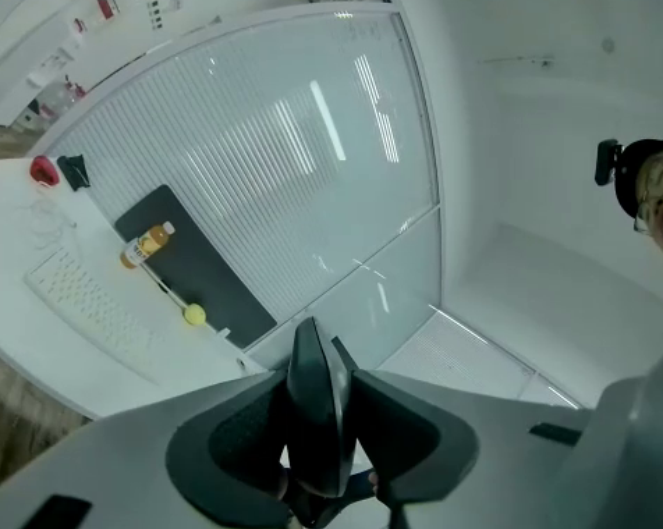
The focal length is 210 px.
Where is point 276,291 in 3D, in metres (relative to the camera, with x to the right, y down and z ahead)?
(-0.237, 0.117, 0.884)

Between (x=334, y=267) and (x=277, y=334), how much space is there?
0.431 metres

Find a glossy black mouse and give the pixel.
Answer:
(323, 414)

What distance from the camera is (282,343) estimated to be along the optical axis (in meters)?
1.015

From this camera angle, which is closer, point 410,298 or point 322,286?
point 322,286

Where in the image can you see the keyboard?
(89, 295)

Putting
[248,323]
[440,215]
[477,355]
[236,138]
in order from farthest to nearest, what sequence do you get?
[477,355]
[440,215]
[248,323]
[236,138]

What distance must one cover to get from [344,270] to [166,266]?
2.536 ft

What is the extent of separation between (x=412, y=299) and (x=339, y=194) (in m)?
1.047

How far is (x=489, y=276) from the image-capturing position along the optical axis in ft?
5.585

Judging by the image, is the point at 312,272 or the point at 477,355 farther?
the point at 477,355

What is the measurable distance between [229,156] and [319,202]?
380 mm

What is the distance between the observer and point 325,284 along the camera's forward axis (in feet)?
3.357

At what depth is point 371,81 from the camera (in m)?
0.719

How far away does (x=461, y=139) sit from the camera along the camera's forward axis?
1.078m

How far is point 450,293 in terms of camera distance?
68.09 inches

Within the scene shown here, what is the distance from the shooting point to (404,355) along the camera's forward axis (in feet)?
5.500

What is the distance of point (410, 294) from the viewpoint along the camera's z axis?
1.469 metres

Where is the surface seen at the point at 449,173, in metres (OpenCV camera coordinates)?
(0.713, -0.552, 1.131)
